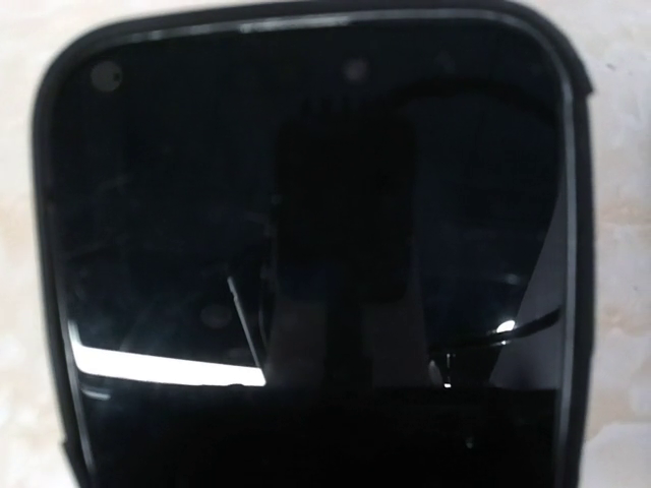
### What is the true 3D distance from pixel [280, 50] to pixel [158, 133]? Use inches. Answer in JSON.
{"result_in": 2.2}

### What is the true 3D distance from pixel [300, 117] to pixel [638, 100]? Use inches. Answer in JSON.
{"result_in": 4.7}

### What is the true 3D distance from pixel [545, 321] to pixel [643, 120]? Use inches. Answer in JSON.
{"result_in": 3.1}

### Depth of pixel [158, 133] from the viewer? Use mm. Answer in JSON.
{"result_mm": 184}

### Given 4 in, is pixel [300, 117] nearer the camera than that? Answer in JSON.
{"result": false}

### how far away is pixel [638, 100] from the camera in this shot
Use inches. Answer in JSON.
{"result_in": 6.3}

